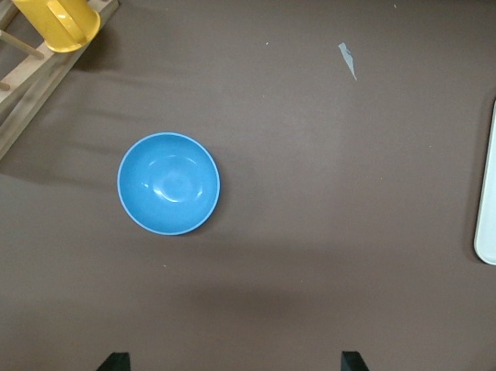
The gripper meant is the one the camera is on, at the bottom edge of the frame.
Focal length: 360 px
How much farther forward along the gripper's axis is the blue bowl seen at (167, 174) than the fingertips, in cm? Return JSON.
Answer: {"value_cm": 34.9}
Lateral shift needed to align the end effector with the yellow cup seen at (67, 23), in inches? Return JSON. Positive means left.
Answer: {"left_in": 8.1}
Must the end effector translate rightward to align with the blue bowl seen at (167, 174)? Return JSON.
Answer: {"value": false}
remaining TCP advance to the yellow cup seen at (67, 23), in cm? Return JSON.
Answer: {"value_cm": 25.6}
